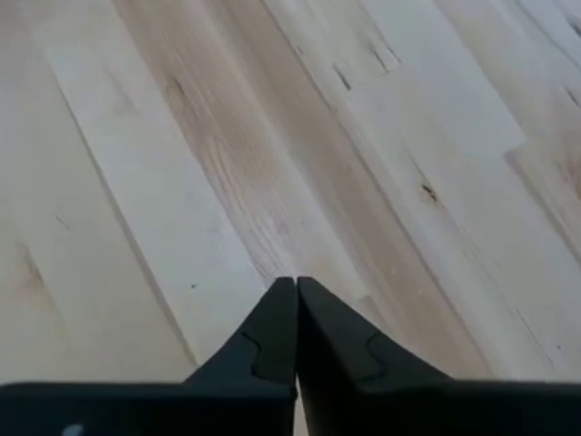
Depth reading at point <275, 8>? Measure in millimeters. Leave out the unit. 260
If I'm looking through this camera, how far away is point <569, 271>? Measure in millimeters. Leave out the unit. 235
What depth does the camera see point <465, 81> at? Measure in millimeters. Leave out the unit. 267
